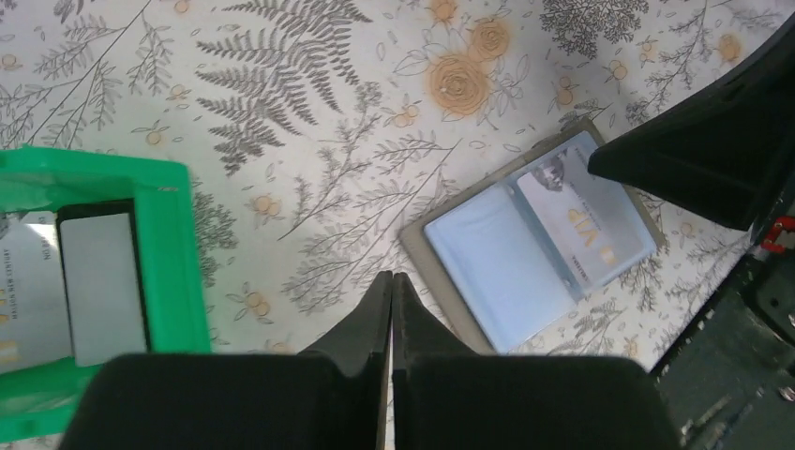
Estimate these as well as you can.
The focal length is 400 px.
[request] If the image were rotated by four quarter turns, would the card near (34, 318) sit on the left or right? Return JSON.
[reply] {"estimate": "left"}
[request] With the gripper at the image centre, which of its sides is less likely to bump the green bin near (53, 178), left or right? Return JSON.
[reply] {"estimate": "right"}
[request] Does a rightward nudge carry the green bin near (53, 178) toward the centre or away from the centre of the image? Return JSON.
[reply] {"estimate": "toward the centre"}
